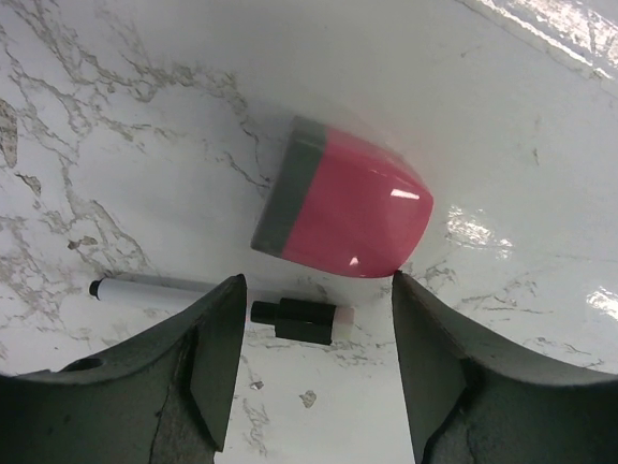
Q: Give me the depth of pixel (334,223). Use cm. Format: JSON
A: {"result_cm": 12.9}
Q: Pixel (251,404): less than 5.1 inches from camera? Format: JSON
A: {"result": false}
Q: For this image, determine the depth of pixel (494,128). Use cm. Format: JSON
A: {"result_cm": 13.5}
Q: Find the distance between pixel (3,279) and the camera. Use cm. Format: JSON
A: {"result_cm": 19.6}
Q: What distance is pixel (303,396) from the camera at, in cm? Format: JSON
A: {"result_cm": 19.7}
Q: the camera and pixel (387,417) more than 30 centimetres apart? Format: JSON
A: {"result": false}
